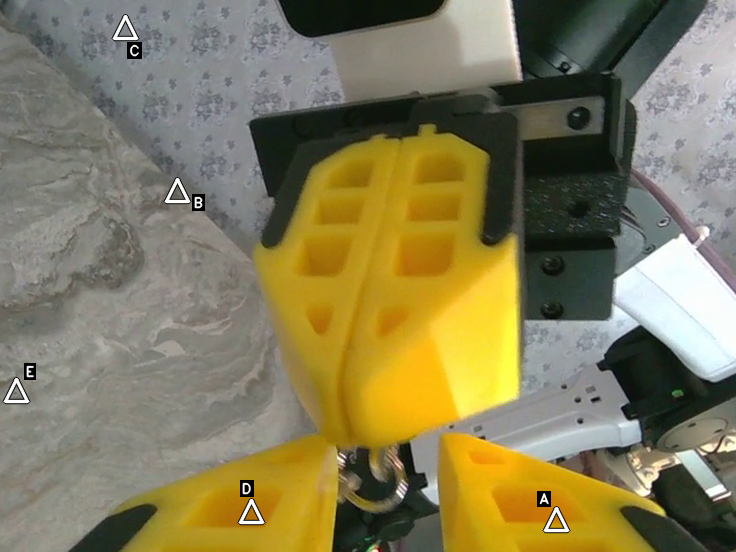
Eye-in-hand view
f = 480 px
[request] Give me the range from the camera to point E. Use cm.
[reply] I'd say 37.0 centimetres.
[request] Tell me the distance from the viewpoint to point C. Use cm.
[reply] Somewhere near 65.7 centimetres.
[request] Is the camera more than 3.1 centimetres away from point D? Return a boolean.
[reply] True
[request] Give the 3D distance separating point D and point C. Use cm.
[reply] Somewhere around 76.8 centimetres.
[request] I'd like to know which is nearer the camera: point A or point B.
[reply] It looks like point A is nearer.
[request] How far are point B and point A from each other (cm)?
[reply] About 68.8 centimetres, straight-line.
